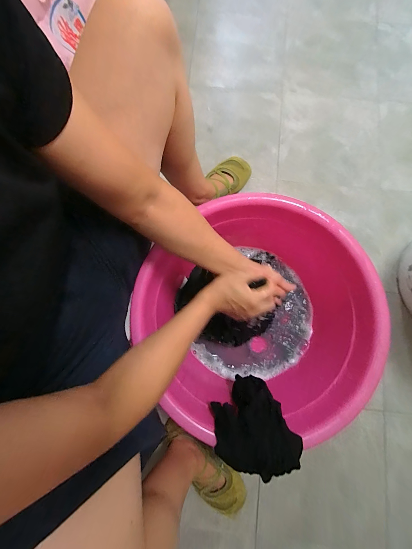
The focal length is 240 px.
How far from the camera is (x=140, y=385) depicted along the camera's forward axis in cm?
30.3

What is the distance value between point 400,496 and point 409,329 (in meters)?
0.393

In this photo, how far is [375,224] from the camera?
2.191ft

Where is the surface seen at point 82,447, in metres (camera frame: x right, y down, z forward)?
(-0.123, 0.172, 0.245)

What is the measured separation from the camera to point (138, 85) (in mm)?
284

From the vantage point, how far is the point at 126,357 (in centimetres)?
33.6

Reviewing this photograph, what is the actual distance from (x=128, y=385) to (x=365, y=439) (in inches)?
25.12

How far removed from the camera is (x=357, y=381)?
433mm

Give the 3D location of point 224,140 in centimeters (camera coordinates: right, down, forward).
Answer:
(5.6, -40.6, 70.4)

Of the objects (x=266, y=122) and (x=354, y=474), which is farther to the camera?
(x=266, y=122)

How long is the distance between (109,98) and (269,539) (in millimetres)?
921

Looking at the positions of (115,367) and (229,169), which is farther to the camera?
(229,169)

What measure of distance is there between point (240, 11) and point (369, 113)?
553mm

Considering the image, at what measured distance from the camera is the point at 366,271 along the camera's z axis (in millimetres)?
442

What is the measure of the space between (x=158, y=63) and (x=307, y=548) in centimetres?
98.1

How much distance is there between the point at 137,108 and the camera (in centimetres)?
29.2

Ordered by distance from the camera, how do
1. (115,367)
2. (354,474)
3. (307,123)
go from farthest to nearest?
(307,123), (354,474), (115,367)

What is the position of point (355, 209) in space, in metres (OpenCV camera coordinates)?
(0.427, -0.188, 0.672)

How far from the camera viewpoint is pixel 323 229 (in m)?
0.473

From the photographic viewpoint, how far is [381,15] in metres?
0.764

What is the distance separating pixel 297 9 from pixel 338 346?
1.091 m

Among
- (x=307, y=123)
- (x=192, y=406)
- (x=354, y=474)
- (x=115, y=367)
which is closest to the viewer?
(x=115, y=367)

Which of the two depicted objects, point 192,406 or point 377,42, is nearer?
point 192,406
